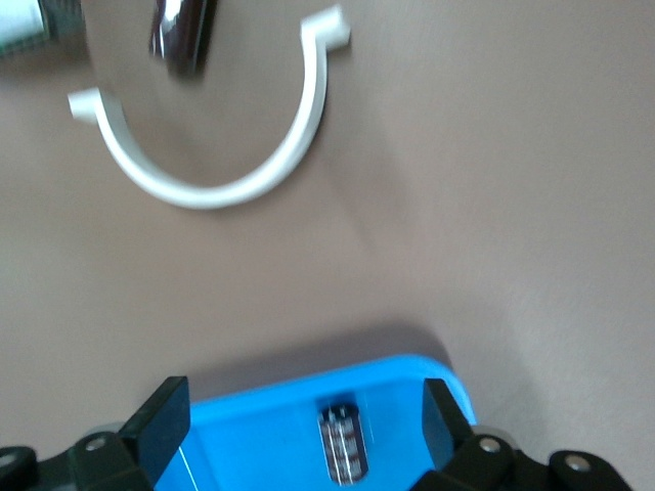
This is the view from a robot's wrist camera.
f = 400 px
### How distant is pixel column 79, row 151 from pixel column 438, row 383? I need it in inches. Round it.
12in

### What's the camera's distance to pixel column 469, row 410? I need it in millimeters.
242mm

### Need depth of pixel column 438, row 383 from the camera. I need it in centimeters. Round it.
14cm

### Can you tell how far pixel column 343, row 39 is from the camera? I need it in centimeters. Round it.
24cm

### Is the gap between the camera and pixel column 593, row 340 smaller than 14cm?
nope

